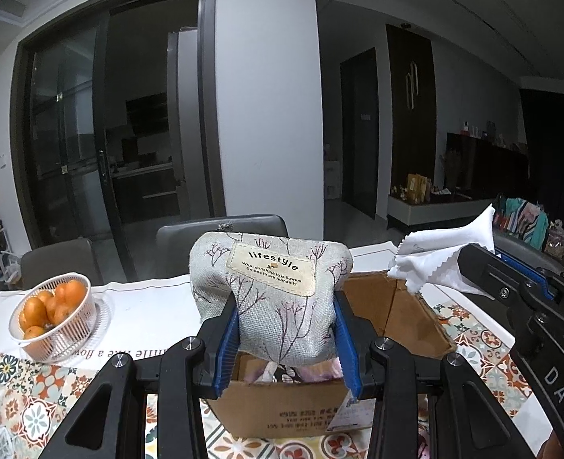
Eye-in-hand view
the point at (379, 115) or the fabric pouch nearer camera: fabric pouch
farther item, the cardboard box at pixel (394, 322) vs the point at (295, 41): point at (295, 41)
